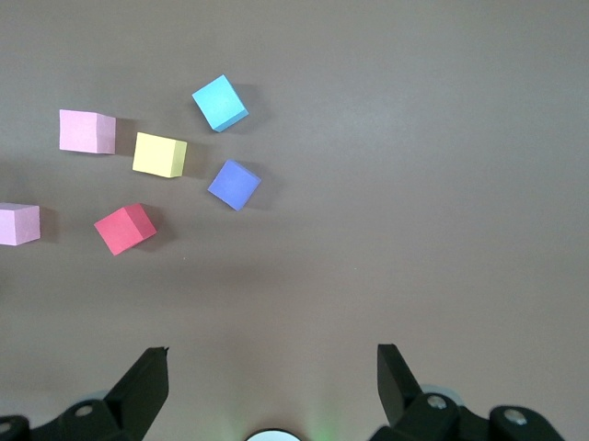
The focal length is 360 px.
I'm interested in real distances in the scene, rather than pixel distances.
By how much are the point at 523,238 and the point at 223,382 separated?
625 millimetres

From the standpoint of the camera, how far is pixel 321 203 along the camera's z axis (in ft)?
2.072

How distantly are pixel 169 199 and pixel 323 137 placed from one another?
0.292 meters

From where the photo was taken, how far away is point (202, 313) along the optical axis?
669mm

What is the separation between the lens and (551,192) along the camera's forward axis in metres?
0.625

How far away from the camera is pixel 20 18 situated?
58.3 cm

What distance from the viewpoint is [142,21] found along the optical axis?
582 mm

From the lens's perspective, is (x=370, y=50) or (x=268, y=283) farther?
(x=268, y=283)

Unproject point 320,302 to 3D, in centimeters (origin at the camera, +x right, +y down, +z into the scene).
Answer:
(4.5, 15.1, 66.4)

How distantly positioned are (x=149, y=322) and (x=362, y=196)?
1.520ft

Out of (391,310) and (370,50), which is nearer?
(370,50)

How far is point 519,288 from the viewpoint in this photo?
25.81 inches

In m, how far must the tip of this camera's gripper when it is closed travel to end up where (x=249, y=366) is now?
0.573

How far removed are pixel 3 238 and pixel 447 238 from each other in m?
0.747

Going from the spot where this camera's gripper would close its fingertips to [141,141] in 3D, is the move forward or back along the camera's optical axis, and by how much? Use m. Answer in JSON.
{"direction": "forward", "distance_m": 0.389}

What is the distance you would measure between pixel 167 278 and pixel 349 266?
335mm

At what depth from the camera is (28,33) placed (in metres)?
0.586

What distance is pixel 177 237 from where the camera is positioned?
2.113ft

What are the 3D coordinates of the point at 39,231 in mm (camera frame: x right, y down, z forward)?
(-464, 18, 636)

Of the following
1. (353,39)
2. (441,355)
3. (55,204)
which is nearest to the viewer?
(353,39)

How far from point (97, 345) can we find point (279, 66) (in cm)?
62.1

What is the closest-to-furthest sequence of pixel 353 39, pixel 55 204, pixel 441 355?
pixel 353 39
pixel 55 204
pixel 441 355

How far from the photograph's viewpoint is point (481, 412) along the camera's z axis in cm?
70.0

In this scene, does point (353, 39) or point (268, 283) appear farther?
point (268, 283)

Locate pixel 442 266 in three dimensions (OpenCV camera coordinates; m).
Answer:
(0.266, 0.082, 0.650)

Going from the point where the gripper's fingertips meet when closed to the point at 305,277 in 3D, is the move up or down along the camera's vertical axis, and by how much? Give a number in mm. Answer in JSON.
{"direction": "down", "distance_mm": 41}

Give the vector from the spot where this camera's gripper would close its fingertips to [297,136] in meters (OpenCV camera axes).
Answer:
(0.013, -0.207, 0.449)
